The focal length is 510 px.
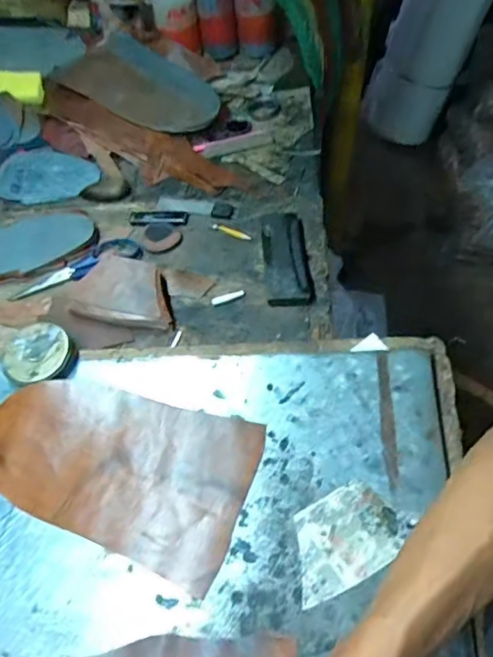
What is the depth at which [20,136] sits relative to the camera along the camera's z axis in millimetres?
883

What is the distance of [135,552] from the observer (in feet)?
1.515

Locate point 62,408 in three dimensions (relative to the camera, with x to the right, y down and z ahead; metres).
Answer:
(-0.196, 0.085, 0.542)

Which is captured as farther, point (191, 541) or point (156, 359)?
point (156, 359)

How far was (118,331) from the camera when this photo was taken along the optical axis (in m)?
0.625

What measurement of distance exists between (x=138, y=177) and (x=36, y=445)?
453 mm

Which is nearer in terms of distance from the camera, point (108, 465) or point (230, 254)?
point (108, 465)

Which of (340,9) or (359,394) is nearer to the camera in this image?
(359,394)

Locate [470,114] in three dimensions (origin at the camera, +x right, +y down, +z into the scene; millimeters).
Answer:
(786, -750, 1782)

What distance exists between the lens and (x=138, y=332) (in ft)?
2.021

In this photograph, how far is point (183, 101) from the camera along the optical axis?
2.757 ft

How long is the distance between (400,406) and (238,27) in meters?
0.779

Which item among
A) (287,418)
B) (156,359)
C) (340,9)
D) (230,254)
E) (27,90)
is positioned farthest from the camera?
(340,9)

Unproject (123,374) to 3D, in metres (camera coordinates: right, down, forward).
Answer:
(-0.135, 0.050, 0.558)

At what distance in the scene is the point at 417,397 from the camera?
19.67 inches

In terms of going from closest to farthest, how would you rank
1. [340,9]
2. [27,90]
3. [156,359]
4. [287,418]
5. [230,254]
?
[287,418] → [156,359] → [230,254] → [27,90] → [340,9]

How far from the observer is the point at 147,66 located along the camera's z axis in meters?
0.879

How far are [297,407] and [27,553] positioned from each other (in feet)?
0.946

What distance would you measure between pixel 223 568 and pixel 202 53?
85.4 cm

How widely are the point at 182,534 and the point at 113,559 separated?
0.064m

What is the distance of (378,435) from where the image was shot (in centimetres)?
48.6

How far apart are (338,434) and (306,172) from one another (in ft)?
1.483

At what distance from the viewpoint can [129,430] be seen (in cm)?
52.5
